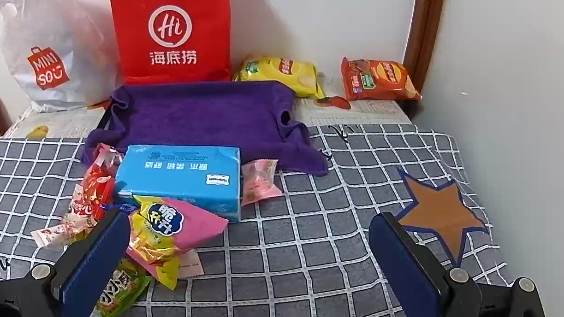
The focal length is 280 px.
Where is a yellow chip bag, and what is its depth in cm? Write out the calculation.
Location: (298, 76)
Edge pixels: (241, 65), (317, 82)
Span in the image = sqrt((317 - 241)**2 + (82 - 65)**2) = 78 px
Physical span ~ 16.7 cm
Distance = focal length * physical span / span in the image = 280 * 16.7 / 78 = 59.9 cm
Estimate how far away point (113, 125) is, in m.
0.471
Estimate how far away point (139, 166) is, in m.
0.331
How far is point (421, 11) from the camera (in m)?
0.550
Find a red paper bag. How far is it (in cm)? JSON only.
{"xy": [170, 9], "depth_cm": 47.1}
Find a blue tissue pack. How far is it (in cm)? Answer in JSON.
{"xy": [201, 176], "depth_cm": 32.6}
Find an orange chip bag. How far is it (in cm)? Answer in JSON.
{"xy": [377, 80], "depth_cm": 59.7}
